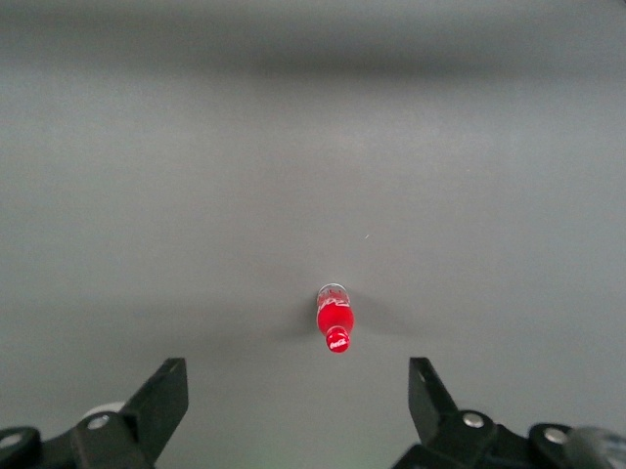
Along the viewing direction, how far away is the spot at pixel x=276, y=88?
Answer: 59.8cm
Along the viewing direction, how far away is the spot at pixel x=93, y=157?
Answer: 61.3cm
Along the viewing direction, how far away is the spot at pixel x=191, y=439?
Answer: 68.7cm
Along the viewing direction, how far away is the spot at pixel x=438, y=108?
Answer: 60.3cm
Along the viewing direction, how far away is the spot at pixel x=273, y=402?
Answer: 67.0cm
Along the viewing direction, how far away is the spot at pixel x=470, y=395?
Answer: 67.8cm
